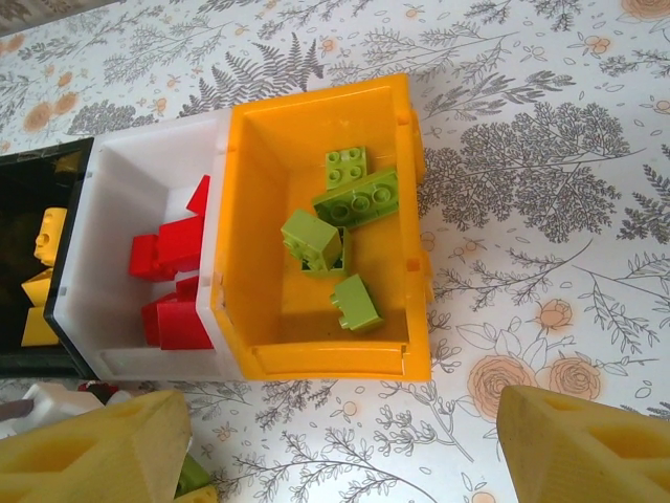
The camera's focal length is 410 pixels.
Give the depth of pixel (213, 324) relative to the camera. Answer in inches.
I'd estimate 9.5 in.
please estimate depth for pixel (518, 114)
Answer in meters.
Its depth is about 0.301 m.
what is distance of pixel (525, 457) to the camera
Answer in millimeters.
Estimated at 82 mm.
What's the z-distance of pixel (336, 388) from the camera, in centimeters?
It's roughly 27.9 cm from the lens.
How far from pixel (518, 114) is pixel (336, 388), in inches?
It's about 9.4 in.
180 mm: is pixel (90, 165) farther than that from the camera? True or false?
True.
